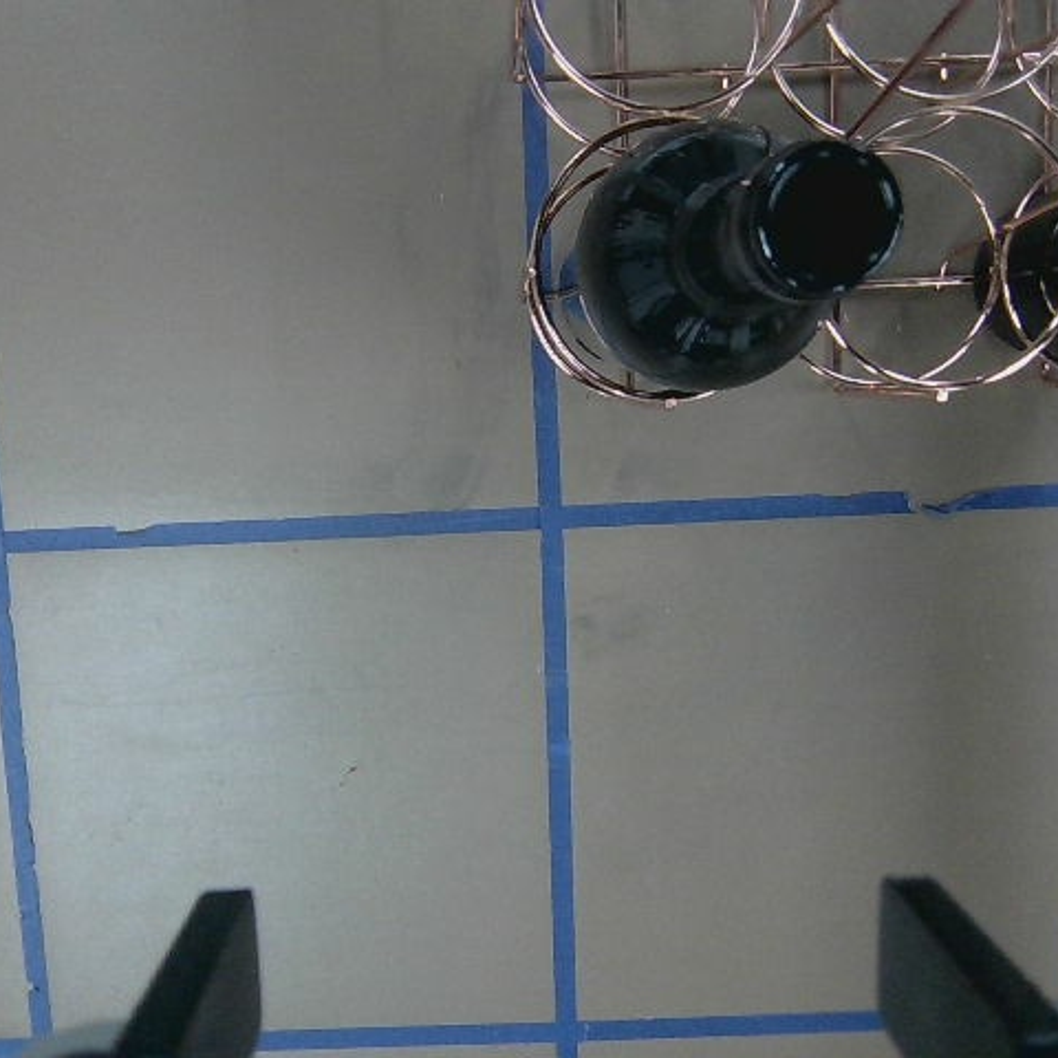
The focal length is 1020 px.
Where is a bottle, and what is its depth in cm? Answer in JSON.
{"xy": [724, 236], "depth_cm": 20.6}
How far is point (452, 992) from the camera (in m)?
0.47
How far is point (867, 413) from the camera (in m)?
0.43
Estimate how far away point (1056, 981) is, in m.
0.46
